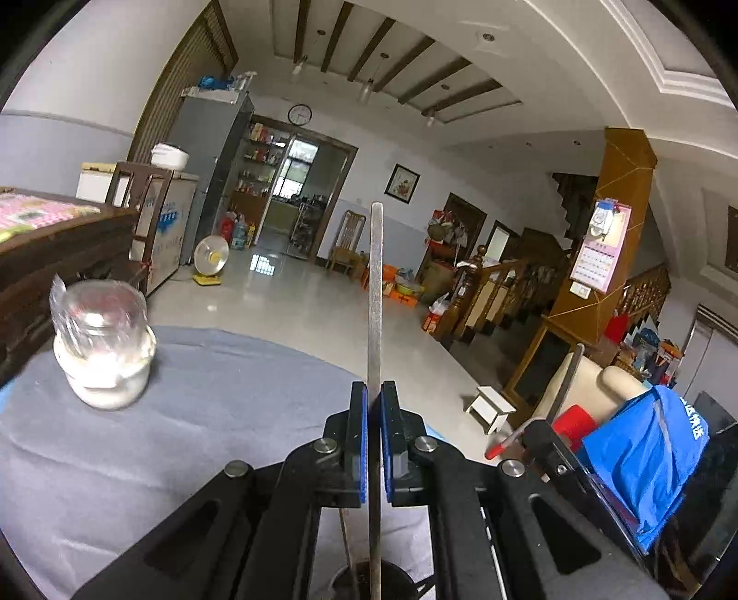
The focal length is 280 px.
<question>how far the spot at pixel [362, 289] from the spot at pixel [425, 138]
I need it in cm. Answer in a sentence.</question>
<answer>Taking depth into account, the spot at pixel [362, 289] and the spot at pixel [425, 138] are 275.7cm apart.</answer>
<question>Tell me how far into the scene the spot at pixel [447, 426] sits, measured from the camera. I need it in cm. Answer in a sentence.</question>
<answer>Along the camera's viewing axis, the spot at pixel [447, 426] is 163.9cm out.</answer>
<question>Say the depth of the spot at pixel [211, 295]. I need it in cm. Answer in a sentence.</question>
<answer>Seen from the camera, the spot at pixel [211, 295] lies at a depth of 208.7cm.</answer>
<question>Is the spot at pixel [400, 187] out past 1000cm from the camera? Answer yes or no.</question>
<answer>no</answer>
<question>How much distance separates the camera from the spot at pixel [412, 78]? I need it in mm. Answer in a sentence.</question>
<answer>From the viewpoint of this photo, the spot at pixel [412, 78] is 2370mm away.</answer>
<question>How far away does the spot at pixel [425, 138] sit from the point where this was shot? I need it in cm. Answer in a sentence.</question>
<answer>The range from the camera to the spot at pixel [425, 138] is 393.5cm.</answer>
